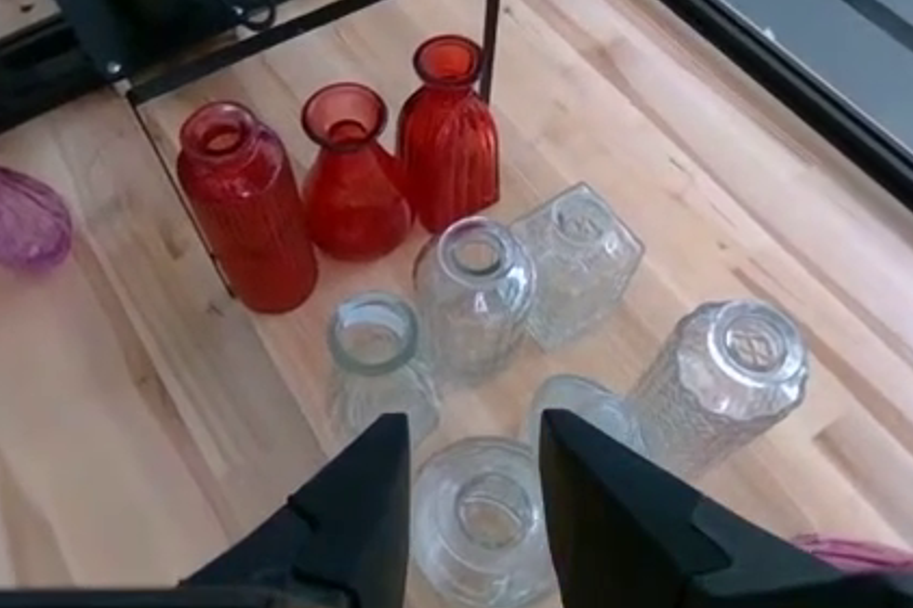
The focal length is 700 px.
Starting at the rounder fluted red vase at x=355, y=180 and applying the offset to the pink vase at x=18, y=213 twice, on which side of the pink vase at x=18, y=213 do you land, left or right? Answer: left
Explaining to a person looking back at the camera: is the pink vase at x=18, y=213 on their left or right relative to the rounder fluted red vase at x=355, y=180? Answer: right
